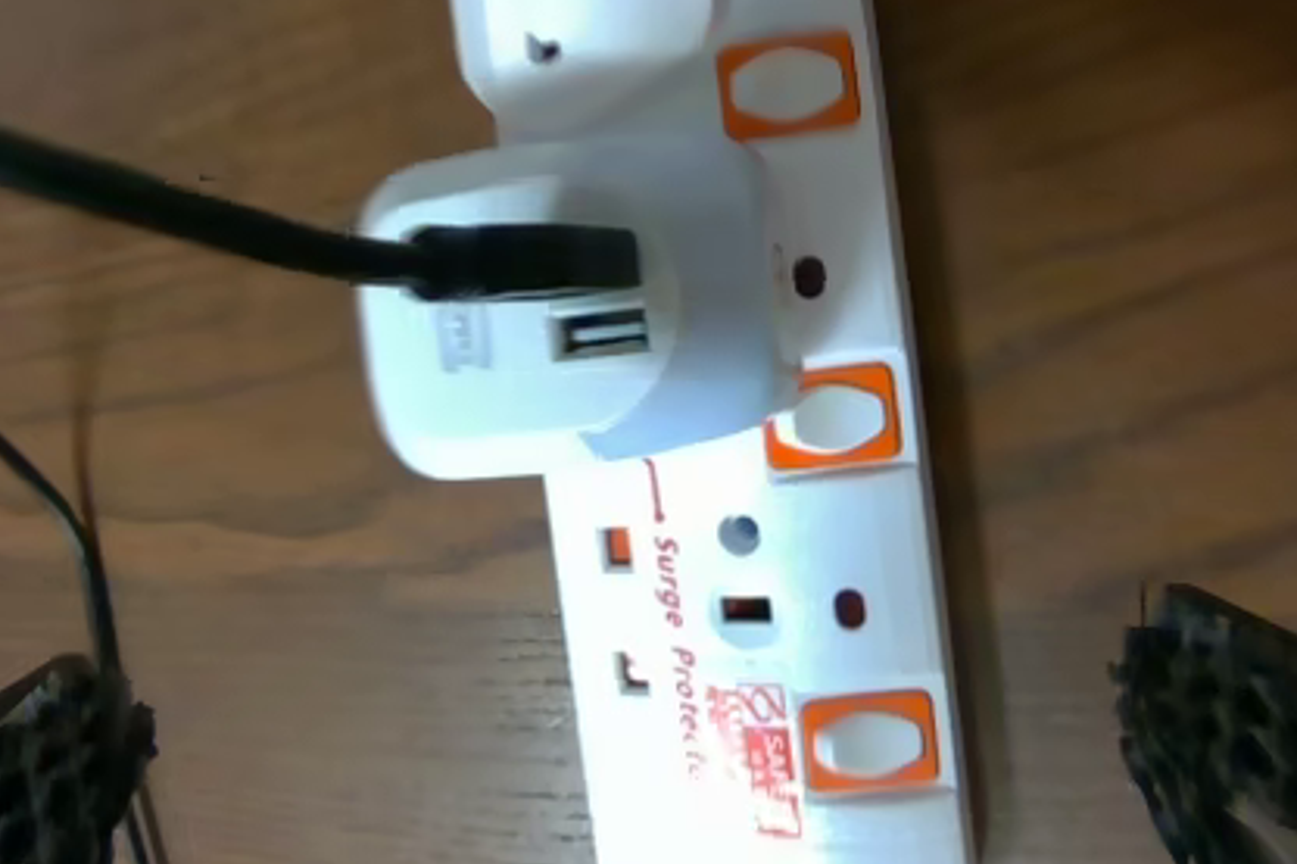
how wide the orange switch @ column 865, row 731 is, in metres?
0.021
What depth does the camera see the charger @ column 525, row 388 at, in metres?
0.145
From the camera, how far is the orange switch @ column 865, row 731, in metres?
0.163
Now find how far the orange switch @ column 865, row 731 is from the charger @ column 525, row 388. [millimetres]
80
